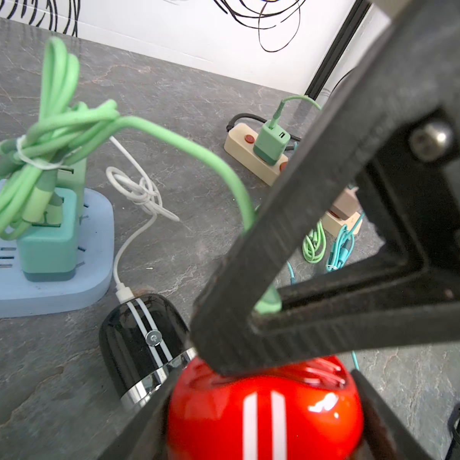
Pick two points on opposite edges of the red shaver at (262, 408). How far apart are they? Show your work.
Actual size ≈ 4.9 cm
Endpoints: (171, 408), (361, 408)
Apparent size = 361 − 171 = 190 px
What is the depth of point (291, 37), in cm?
66.9
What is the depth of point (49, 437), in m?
0.153
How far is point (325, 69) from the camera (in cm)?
78.4
